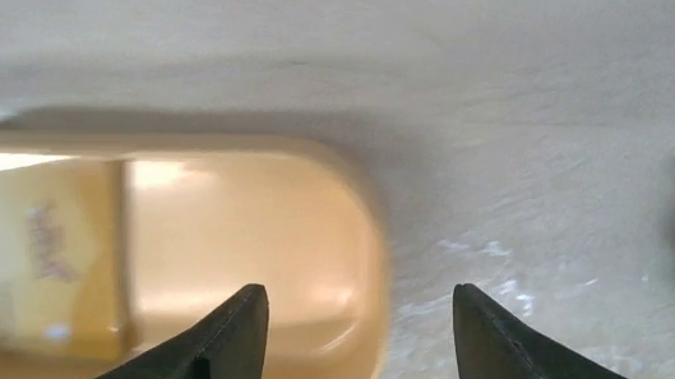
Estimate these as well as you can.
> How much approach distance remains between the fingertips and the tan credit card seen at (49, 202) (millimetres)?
68mm.
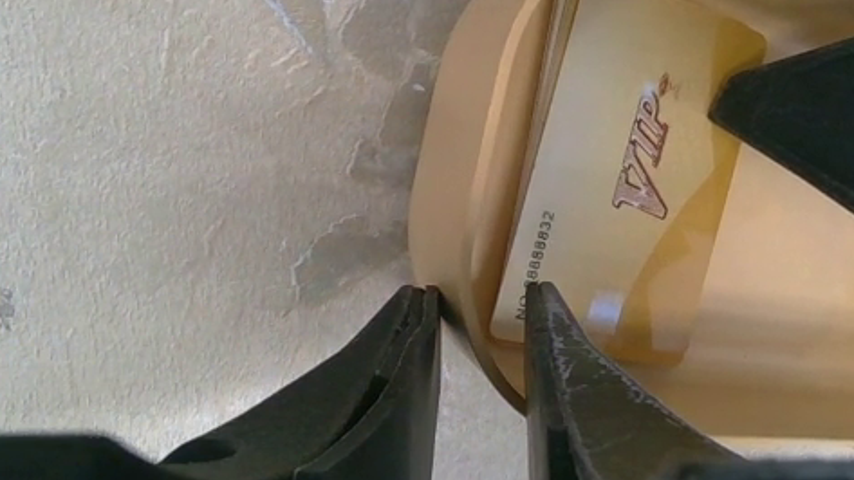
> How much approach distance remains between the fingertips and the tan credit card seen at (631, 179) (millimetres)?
40mm.
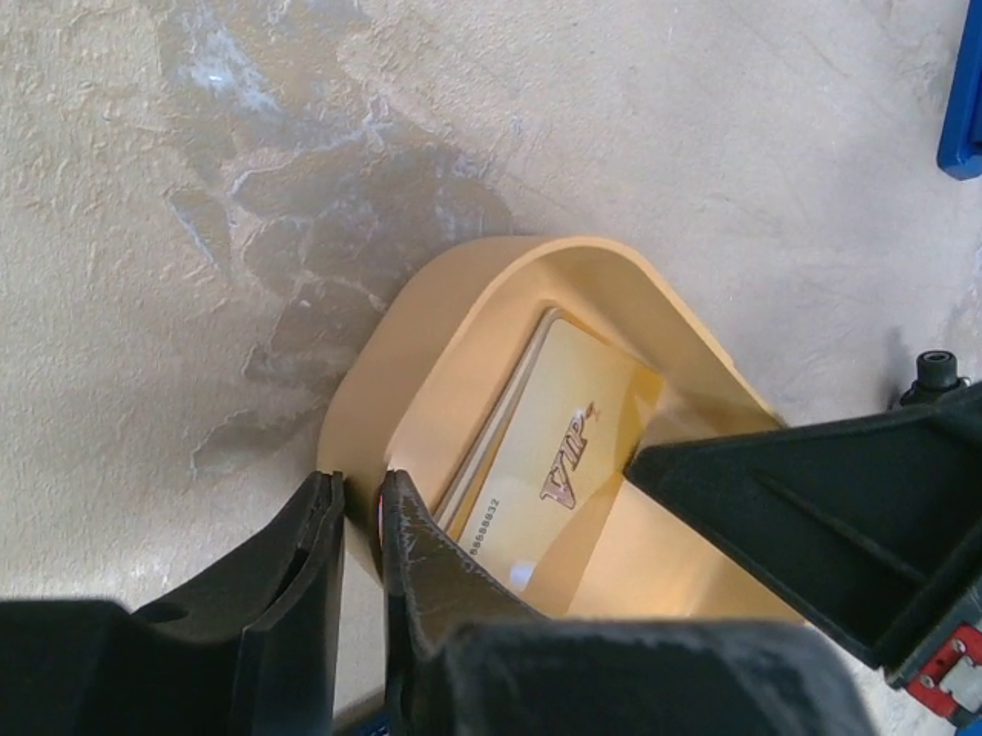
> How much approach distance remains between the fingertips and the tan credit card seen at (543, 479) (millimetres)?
31mm.
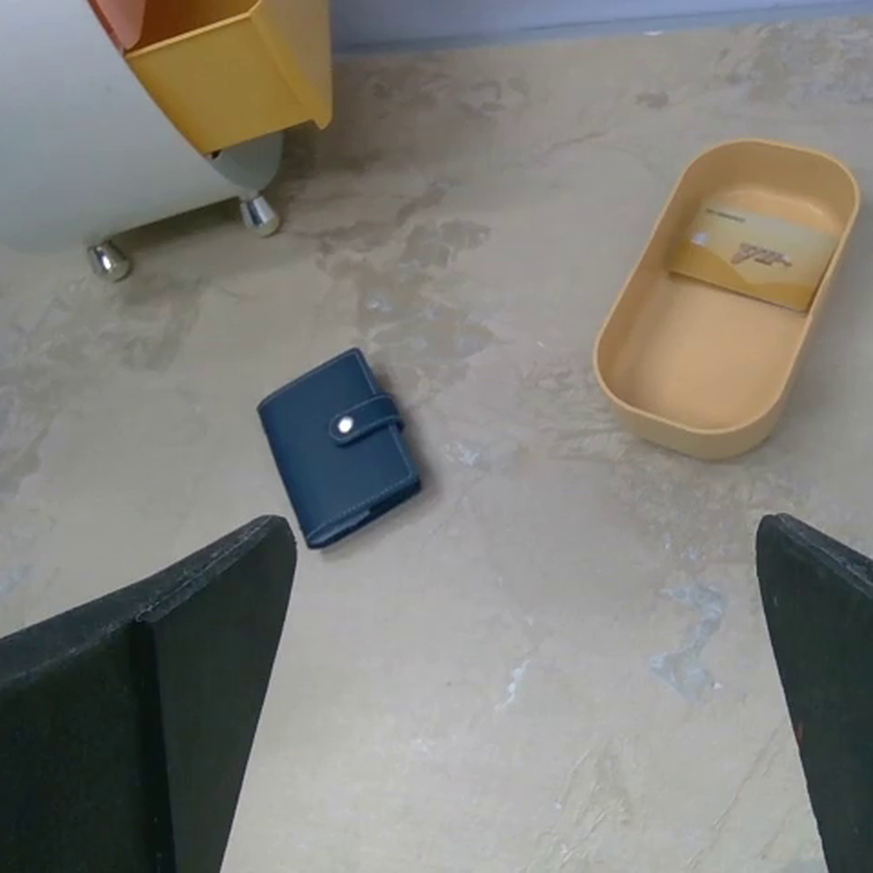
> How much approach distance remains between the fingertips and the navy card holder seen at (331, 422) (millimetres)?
221mm.
